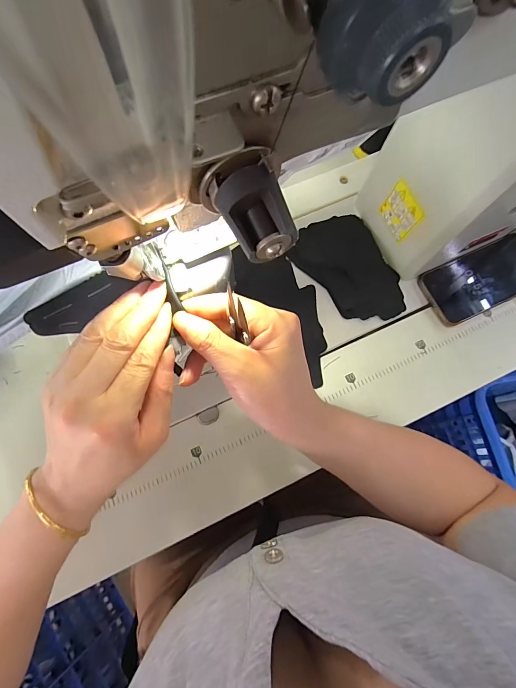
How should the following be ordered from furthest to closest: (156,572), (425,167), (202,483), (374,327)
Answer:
1. (156,572)
2. (374,327)
3. (202,483)
4. (425,167)

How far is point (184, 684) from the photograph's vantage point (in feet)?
0.59

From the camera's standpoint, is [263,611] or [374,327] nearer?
[263,611]

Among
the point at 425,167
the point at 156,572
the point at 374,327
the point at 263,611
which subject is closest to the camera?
the point at 263,611

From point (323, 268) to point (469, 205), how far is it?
0.548 ft

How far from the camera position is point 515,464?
0.72m

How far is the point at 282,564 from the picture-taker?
21.9 centimetres

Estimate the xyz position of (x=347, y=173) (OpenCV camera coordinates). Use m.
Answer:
(0.122, -0.233, 0.466)

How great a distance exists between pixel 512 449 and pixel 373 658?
2.448 ft

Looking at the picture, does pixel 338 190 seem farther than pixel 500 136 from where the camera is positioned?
Yes

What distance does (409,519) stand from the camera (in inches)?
11.97

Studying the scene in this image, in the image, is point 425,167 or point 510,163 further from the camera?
point 425,167

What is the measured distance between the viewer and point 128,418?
8.06 inches

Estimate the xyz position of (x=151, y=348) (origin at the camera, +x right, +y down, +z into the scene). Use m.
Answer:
(-0.069, 0.003, 0.222)

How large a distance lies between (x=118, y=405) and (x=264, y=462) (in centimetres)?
21.6

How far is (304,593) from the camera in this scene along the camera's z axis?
0.19 meters

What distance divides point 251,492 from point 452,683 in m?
0.24

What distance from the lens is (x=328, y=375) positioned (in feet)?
1.35

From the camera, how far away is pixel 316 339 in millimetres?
420

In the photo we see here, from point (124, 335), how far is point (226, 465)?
0.23m

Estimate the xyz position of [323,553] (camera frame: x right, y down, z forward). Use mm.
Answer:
(43, 139, 227)

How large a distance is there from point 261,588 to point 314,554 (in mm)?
45

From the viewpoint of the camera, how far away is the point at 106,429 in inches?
7.70
